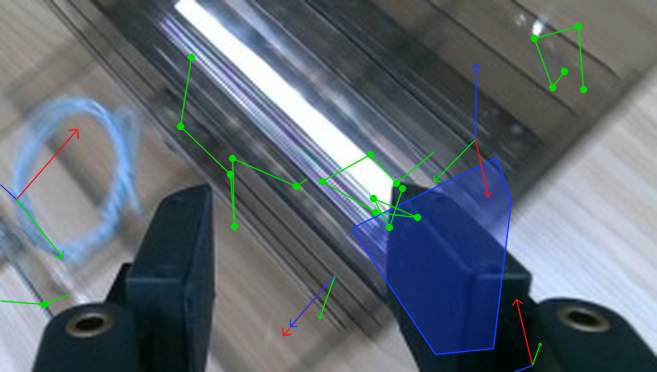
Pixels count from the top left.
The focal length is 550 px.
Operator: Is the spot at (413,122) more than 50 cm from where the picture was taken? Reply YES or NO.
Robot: NO
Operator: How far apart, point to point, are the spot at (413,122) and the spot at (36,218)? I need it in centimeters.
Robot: around 19.8 cm
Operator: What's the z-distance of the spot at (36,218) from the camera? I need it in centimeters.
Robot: around 26.0 cm
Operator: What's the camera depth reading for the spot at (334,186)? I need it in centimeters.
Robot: around 27.6 cm
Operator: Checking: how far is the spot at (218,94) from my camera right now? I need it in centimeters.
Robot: around 29.1 cm
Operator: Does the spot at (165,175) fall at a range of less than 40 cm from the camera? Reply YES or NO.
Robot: YES
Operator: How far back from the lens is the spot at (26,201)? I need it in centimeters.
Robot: around 26.3 cm
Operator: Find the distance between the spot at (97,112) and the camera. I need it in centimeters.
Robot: around 28.3 cm
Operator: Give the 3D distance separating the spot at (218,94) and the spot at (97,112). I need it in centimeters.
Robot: around 6.6 cm
